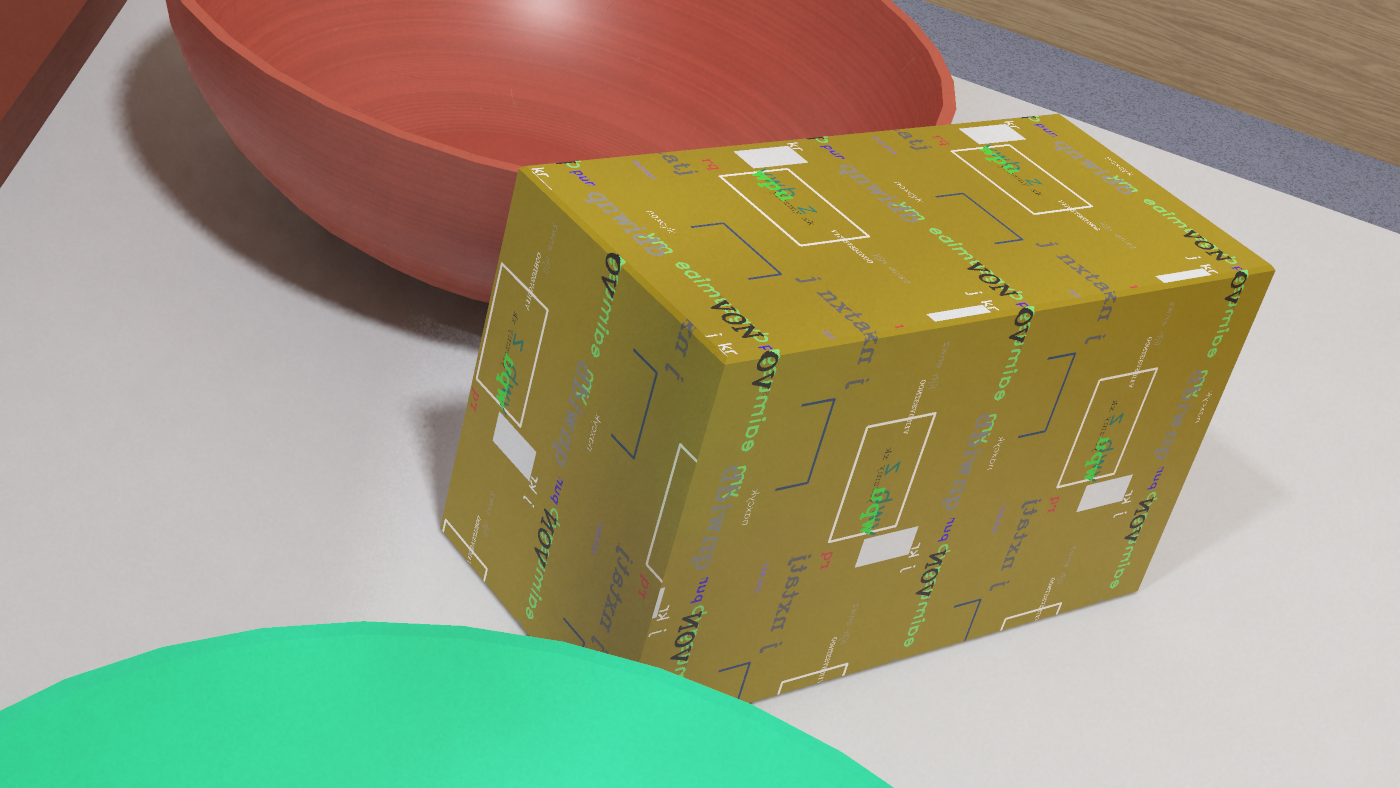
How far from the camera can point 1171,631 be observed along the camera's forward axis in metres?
0.437

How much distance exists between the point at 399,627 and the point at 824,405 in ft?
0.247

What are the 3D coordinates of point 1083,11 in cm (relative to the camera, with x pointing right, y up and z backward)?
(48.8, 48.7, -283.0)

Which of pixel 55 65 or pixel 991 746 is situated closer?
pixel 991 746

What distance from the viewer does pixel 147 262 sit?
46.1cm

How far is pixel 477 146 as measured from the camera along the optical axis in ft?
1.747

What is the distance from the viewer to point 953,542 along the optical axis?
39.5 centimetres

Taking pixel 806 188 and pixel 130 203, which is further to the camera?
pixel 130 203

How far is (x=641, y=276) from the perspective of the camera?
0.346 metres

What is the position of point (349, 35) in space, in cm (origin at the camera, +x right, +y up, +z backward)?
(-8.4, 8.6, -53.5)

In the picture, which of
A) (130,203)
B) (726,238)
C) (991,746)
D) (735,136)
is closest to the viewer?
(726,238)

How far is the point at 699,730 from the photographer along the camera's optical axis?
12.98 inches

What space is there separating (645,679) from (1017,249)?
107 mm

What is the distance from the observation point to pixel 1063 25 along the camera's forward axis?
284.6 centimetres

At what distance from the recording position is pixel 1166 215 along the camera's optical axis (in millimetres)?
413

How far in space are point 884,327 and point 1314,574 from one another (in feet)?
0.529

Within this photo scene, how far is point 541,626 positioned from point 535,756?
5.6 cm
